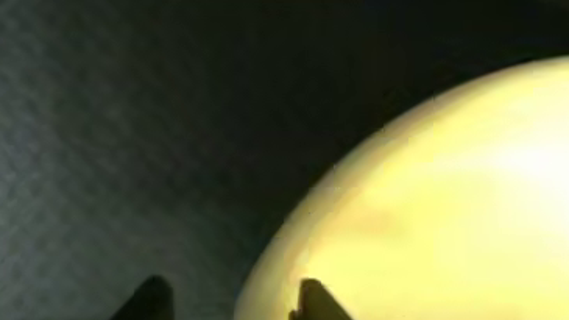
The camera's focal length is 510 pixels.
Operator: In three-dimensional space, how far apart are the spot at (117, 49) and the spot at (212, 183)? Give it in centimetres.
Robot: 4 cm
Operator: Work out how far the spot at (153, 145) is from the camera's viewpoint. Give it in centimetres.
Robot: 12 cm
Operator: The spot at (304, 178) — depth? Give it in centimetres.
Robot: 13 cm
